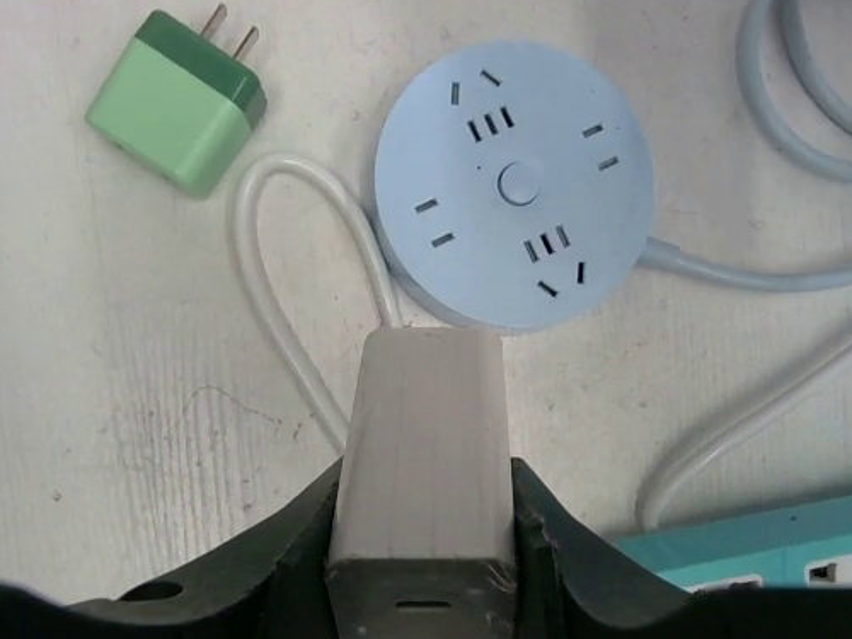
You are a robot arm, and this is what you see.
What is the distance between the white block-shaped plug located at (428, 423) and the round pale-blue socket hub located at (512, 183), measured point to point (metres)? 0.140 m
How far should the jaws open to grab the round pale-blue socket hub (metres)? 0.098 m
Give me the range from the camera to the round pale-blue socket hub. Use metres. 0.229 m
please estimate depth for the white block-shaped plug
Use metres. 0.116 m
